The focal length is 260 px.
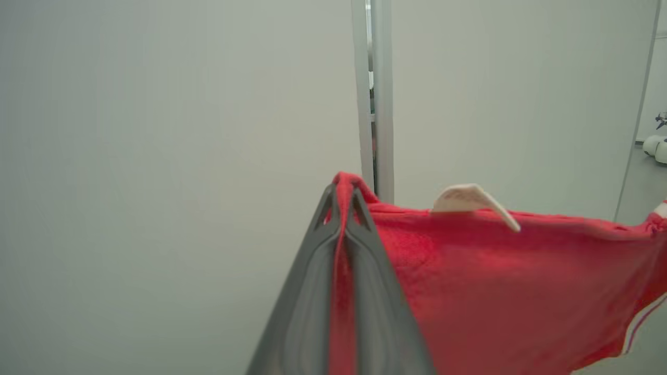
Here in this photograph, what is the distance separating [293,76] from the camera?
0.468 m

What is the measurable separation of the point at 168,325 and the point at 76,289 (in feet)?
0.565

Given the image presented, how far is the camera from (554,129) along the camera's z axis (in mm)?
733

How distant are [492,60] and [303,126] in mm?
487

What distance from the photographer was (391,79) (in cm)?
53.2

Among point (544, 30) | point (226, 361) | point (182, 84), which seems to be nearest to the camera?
point (182, 84)

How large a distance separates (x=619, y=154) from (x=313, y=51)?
46.64 inches

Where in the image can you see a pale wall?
[157, 157]

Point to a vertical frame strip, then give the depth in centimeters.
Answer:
[384, 105], 54.3 centimeters

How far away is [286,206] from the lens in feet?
1.711

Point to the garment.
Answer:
(495, 287)

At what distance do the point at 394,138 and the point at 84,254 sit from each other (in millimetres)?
622

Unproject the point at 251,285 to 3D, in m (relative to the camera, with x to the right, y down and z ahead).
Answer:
(-0.174, 0.222, 0.537)

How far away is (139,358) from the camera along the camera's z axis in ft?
1.610

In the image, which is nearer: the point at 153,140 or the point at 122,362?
the point at 153,140

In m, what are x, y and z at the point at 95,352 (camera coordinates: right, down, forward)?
(-0.457, 0.332, 0.457)

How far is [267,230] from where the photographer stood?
520mm

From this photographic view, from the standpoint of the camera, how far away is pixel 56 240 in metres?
0.394

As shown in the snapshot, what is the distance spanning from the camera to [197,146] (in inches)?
17.28

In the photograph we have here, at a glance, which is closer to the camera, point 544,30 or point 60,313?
point 60,313
